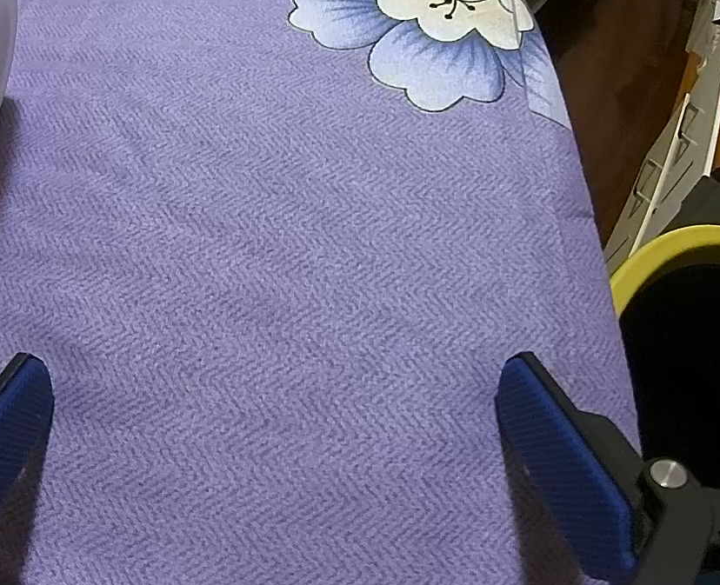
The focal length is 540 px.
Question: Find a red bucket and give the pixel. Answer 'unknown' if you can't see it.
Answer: unknown

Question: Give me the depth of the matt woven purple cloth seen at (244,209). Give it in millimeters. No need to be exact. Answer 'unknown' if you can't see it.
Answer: 136

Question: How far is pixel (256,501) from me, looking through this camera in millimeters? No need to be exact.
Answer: 103

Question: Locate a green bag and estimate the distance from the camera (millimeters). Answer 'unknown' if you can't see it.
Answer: unknown

